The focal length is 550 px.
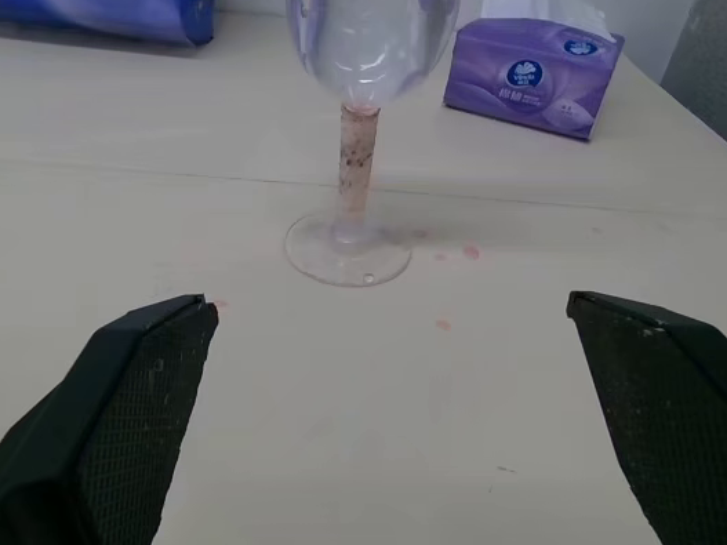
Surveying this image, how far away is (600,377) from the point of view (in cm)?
9.6

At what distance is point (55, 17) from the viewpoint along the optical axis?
19.10 inches

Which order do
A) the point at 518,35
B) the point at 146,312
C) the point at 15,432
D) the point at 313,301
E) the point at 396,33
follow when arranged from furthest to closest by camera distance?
the point at 518,35 > the point at 313,301 > the point at 396,33 > the point at 146,312 > the point at 15,432

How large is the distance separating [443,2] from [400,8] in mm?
20

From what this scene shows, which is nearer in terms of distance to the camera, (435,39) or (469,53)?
(435,39)

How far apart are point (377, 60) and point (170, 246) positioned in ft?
0.492

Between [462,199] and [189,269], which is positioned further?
[462,199]

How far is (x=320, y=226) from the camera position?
0.316 meters

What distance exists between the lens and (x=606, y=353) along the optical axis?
94 millimetres

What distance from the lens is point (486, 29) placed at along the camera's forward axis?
45.5cm

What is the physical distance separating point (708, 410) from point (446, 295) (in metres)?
0.211

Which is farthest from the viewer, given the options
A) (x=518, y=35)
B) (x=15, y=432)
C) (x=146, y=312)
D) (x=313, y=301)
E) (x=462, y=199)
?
(x=518, y=35)

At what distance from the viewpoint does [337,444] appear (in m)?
0.204

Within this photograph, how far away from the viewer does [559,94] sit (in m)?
0.438

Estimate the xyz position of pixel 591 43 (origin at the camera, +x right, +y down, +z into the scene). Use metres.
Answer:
(0.180, -0.181, 0.431)

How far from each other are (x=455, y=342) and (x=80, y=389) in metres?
0.206

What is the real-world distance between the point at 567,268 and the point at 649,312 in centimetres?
23.2

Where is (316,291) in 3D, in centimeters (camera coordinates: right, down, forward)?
(-2.4, 1.0, 27.3)

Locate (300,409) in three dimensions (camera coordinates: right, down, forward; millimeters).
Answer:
(-25, 54, 215)

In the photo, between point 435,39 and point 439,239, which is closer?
point 435,39

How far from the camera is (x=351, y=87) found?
0.759 feet

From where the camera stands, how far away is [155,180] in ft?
1.117

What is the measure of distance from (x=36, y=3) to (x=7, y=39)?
3.06 inches
